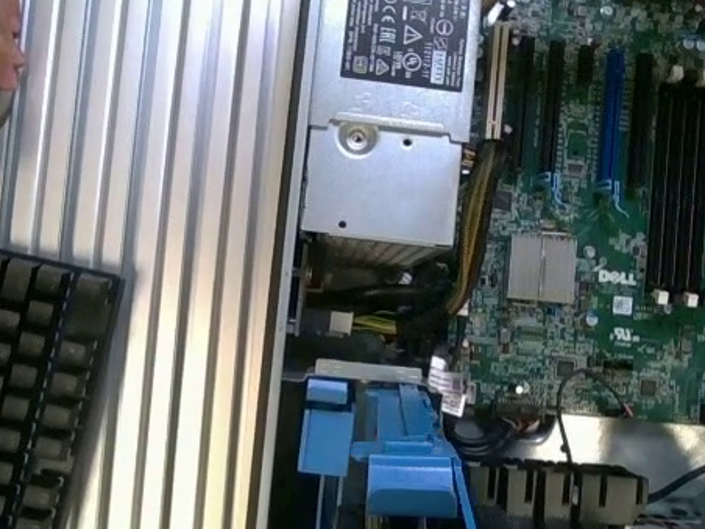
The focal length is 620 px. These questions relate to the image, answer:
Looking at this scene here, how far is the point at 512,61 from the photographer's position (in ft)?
1.314

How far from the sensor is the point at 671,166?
15.83 inches

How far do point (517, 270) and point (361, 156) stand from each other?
17.8 cm

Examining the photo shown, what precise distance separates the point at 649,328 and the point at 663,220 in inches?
2.83

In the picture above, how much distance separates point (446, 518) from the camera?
0.128m

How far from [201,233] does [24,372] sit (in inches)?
5.28

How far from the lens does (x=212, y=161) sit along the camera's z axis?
413 mm

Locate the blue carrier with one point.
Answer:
(412, 521)

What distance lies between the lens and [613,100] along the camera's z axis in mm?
403

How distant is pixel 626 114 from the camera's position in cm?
40.4

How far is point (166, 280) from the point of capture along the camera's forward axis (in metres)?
0.406

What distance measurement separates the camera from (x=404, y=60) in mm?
250

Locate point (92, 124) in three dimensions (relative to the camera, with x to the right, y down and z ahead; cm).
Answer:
(-17.0, -9.2, 41.0)

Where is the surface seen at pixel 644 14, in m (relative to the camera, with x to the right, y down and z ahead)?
(0.198, -0.169, 0.411)

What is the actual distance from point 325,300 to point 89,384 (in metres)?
0.167

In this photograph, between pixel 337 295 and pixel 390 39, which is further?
pixel 337 295

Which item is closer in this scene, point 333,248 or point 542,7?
point 333,248
